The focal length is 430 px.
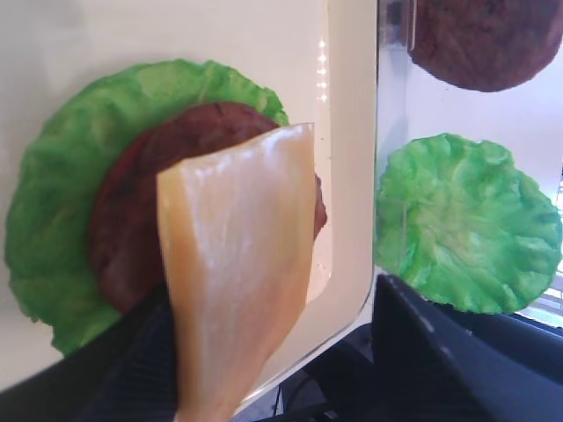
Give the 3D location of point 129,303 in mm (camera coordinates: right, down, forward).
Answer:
(-49, 36, 139)

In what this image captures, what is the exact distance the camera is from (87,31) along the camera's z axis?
0.482ft

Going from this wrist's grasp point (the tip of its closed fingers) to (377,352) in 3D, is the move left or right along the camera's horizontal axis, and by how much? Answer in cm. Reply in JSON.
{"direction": "right", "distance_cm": 2.5}

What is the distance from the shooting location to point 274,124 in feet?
0.522

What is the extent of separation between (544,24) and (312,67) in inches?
4.35

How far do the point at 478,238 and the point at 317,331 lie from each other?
11.4 centimetres

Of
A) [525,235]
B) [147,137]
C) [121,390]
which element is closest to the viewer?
[121,390]

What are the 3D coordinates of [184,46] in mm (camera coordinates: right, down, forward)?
(-39, -57, 171)

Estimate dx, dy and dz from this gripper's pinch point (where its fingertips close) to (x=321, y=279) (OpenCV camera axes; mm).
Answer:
(23, 27, 149)

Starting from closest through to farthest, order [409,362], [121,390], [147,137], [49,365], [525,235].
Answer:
[121,390]
[409,362]
[147,137]
[49,365]
[525,235]

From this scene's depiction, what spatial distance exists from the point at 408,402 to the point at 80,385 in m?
0.066

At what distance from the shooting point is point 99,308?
5.86 inches

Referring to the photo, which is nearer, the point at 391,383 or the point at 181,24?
the point at 391,383

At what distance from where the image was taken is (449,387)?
0.072 metres

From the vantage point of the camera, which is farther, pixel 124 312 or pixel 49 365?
pixel 49 365

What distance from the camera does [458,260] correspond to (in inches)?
11.01

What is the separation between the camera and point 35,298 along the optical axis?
0.136 meters

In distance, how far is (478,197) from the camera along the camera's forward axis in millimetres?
258

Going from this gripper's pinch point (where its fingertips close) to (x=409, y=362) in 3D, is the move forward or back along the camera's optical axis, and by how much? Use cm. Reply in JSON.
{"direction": "back", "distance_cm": 2.8}

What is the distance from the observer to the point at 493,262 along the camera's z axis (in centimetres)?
26.5

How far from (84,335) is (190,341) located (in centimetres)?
6.6

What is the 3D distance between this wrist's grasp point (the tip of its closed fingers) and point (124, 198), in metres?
0.057

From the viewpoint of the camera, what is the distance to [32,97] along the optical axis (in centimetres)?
14.0

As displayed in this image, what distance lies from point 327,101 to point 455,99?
0.152 meters

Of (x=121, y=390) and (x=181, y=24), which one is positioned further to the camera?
(x=181, y=24)

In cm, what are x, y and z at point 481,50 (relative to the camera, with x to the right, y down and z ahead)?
(10.5, -7.4, 22.9)

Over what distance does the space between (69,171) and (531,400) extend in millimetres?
129
